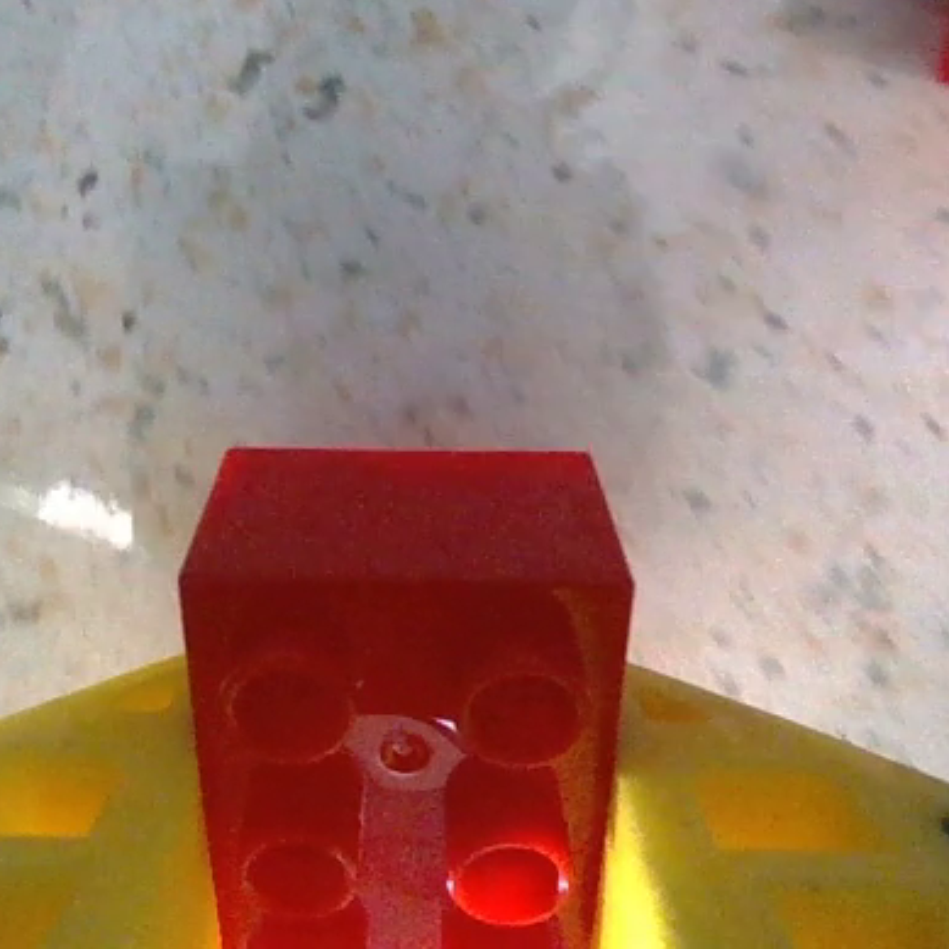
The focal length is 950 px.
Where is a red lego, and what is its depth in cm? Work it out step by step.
Pixel: (406, 620)
Endpoints: (193, 698), (618, 698)
Apparent size = 618 - 193 = 425 px
Physical size ~ 3.1 cm
Distance from the camera = focal length * physical size / apparent size = 950 * 3.1 / 425 = 6.9 cm
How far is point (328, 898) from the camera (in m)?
0.072
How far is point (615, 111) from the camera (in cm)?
8.3
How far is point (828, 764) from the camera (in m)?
0.069
